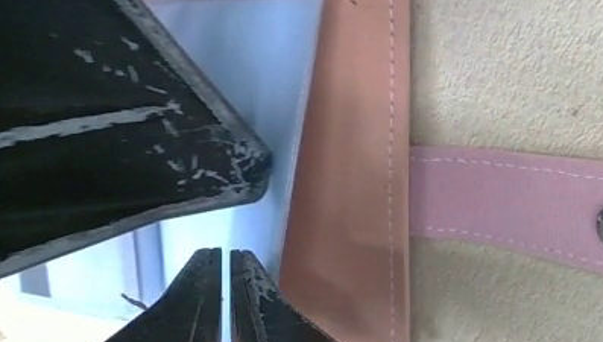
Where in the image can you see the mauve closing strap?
[546, 212]

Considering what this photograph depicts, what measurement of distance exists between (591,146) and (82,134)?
10.1 centimetres

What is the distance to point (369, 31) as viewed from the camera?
0.153m

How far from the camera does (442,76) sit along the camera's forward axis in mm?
150

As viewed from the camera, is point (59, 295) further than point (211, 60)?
Yes

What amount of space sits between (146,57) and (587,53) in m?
0.087

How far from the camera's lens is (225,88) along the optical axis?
0.546 ft

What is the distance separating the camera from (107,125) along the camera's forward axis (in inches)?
4.72

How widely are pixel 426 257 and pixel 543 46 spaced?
0.180 feet

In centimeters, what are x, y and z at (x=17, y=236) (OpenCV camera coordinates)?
(-5.0, 1.2, 11.2)

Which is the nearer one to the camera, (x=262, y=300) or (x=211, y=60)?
(x=262, y=300)

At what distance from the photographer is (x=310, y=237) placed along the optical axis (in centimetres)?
17.1

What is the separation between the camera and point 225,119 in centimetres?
13.7

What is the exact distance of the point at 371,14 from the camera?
15.2cm

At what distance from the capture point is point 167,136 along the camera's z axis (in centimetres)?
13.0

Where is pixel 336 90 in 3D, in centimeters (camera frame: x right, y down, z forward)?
(0.8, -1.9, 15.9)

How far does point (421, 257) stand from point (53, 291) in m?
0.122

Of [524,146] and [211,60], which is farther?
[211,60]
